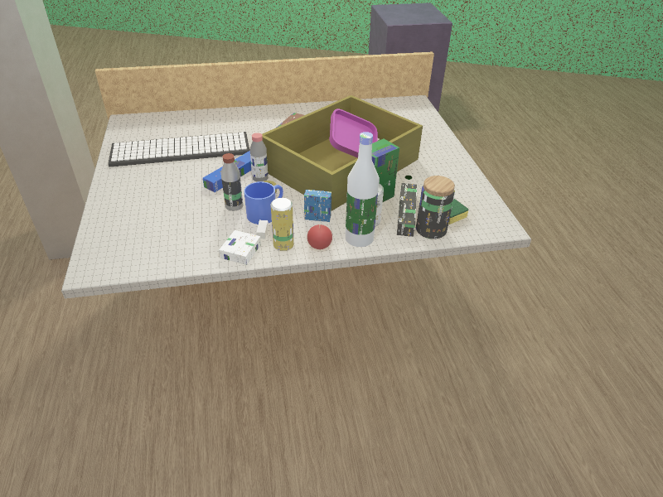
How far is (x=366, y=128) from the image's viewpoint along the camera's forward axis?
1.711 metres

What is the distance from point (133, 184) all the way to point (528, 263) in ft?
5.837

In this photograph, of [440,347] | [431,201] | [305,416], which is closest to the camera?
[431,201]

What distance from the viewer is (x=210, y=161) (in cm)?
168.8

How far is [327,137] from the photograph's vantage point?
179.7 cm

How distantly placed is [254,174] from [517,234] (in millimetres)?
768

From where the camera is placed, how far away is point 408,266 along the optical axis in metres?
2.469

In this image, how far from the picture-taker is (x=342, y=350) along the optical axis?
208.7 centimetres

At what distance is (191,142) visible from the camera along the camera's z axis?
1.745 metres

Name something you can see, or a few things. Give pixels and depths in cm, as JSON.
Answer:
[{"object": "mug", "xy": [260, 205], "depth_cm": 140.6}, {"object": "can", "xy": [283, 224], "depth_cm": 130.2}, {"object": "box", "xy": [317, 205], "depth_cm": 142.9}, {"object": "keyboard", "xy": [177, 149], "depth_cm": 170.6}]

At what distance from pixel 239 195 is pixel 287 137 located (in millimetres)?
292

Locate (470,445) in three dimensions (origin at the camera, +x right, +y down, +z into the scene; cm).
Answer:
(46.5, 65.9, 179.4)

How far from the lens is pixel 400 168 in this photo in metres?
1.666

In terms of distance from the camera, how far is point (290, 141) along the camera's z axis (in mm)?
1672

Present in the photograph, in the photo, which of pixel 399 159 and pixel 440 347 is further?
pixel 440 347

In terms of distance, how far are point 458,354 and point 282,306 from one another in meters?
0.746

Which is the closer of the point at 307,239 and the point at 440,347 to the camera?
the point at 307,239

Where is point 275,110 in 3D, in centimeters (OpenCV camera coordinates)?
(-20.5, -50.6, 196.5)
